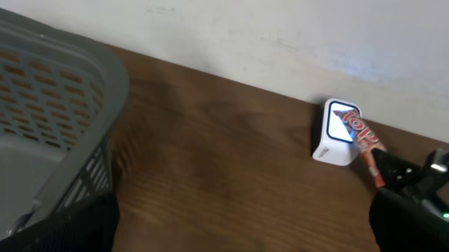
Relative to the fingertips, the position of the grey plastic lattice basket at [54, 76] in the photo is higher.
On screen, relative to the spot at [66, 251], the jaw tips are higher.
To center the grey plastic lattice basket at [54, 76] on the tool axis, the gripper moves 21 cm left and 3 cm down.
